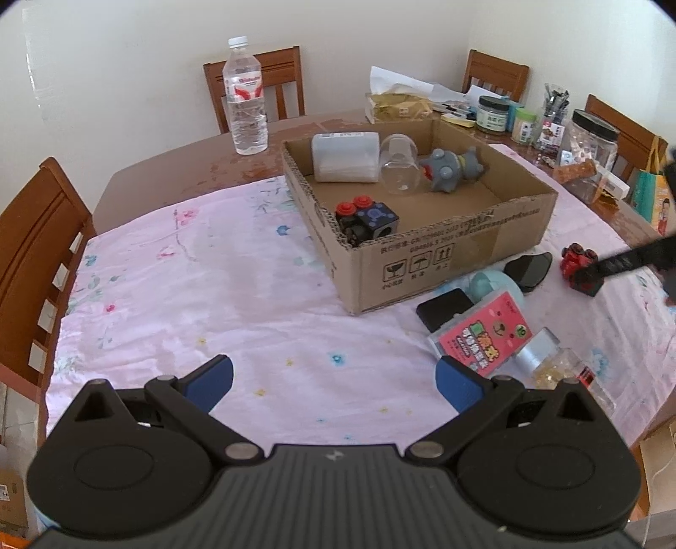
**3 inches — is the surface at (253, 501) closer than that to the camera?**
Yes

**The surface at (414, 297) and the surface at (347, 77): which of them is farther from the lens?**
It would be the surface at (347, 77).

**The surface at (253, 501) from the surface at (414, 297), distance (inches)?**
My estimate is 10 inches.

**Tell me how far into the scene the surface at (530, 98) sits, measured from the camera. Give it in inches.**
About 40 inches from the camera.

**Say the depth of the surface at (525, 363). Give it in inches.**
I'd estimate 8 inches.

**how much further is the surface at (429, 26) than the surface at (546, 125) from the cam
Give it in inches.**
By about 24 inches.

